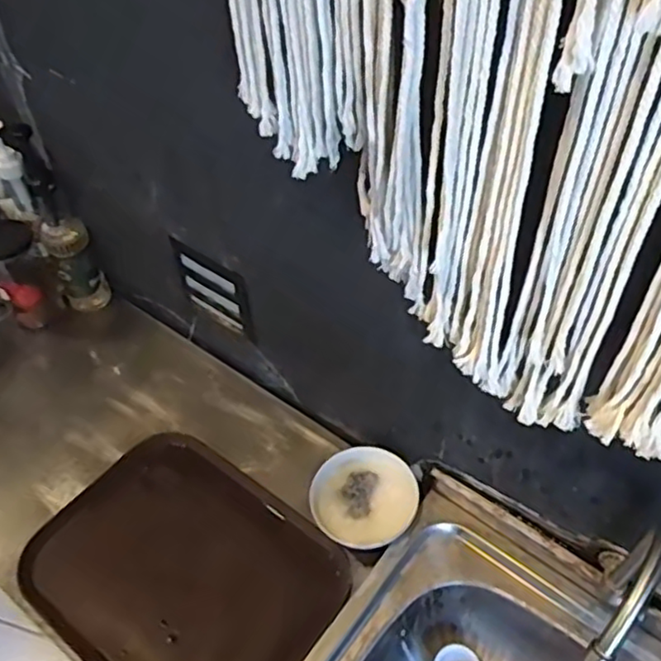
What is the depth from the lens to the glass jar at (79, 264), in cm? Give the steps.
Edges: (57, 222), (97, 310)
Physical span across the line of sight ≈ 17.3 cm
Apparent span = sqrt((97 - 57)^2 + (310 - 222)^2) = 97 px
Focal length ≈ 660 px
Depth = focal length * physical span / apparent span = 660 * 17.3 / 97 = 117.7 cm
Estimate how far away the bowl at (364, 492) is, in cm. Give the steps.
Edges: (308, 498), (419, 498)
Physical span across the line of sight ≈ 15.6 cm
Apparent span = 419 - 308 = 111 px
Depth = focal length * physical span / apparent span = 660 * 15.6 / 111 = 92.8 cm
